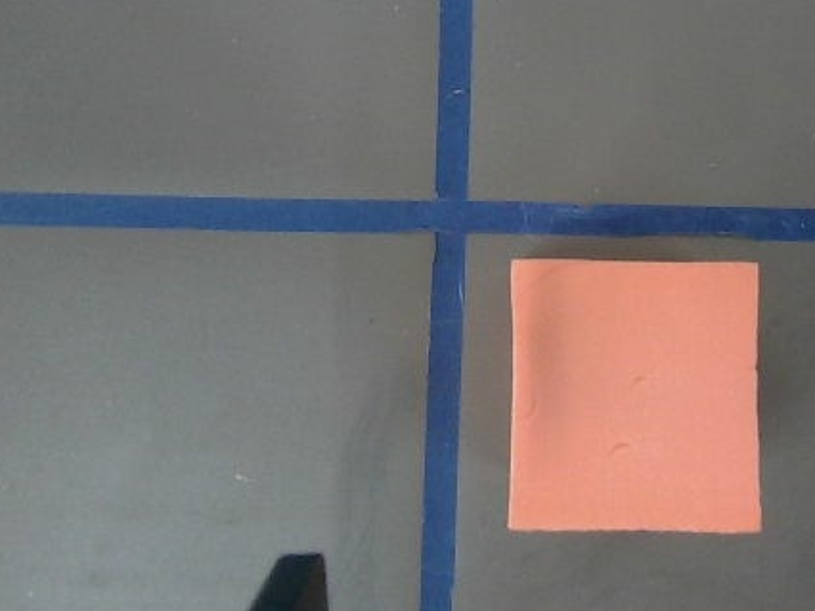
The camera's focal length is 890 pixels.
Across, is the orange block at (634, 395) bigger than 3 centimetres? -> Yes
